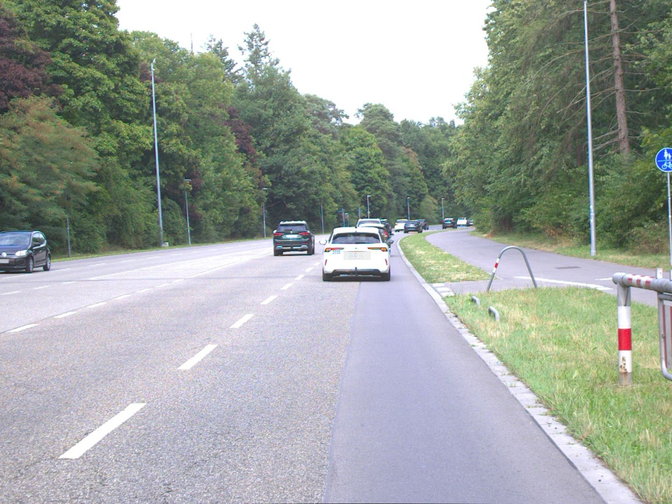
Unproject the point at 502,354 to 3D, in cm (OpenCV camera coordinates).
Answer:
(194, 119, 1683)

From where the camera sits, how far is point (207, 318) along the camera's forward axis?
78.2 feet

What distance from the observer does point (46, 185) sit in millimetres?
73194

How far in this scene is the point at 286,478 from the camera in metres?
8.90

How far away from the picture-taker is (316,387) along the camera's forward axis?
13954 mm

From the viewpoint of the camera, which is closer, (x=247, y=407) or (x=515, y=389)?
(x=247, y=407)

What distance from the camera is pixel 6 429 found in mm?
11249

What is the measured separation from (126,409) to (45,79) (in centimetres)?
6583

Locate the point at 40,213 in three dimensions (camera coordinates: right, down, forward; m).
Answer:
(-14.69, -1.93, 71.80)

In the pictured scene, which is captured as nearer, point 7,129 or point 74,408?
point 74,408

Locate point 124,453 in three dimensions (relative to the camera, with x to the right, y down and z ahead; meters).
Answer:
(-1.44, 1.37, 9.85)

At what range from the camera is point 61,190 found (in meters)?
73.6

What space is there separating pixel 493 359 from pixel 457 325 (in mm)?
5356

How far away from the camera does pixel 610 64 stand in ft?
191

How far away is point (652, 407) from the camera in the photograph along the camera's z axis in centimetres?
1157

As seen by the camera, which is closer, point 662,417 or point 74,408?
point 662,417

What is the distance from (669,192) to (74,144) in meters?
37.9

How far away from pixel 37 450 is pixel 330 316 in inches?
556

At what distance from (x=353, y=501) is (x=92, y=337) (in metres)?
12.6

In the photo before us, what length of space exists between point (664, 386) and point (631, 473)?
15.8ft

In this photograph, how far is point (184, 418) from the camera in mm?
11710

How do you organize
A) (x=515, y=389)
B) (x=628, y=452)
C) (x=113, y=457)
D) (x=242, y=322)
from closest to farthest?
(x=628, y=452) < (x=113, y=457) < (x=515, y=389) < (x=242, y=322)

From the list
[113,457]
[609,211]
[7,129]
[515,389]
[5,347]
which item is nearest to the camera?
[113,457]
